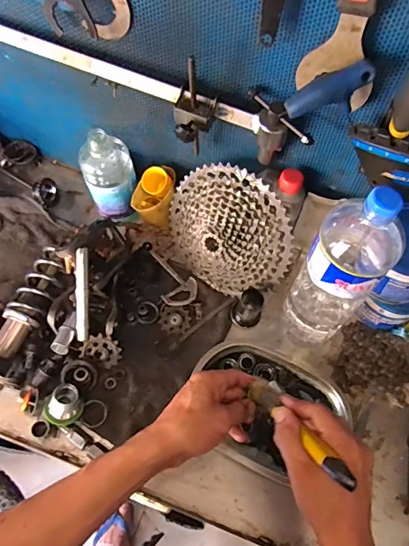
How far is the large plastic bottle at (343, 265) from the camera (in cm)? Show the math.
Opposite edges: (400, 194), (283, 332)
Actual span ≈ 22.2 cm
Span in the image = sqrt((400 - 283)^2 + (332 - 194)^2) = 181 px
Focal length ≈ 430 px
Distance from the camera = focal length * actual span / span in the image = 430 * 22.2 / 181 = 52.7 cm
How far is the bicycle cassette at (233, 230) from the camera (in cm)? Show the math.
Opposite edges: (232, 166), (232, 297)
Actual span ≈ 18.6 cm
Span in the image = 297 - 166 = 131 px
Distance from the camera = focal length * actual span / span in the image = 430 * 18.6 / 131 = 61.1 cm
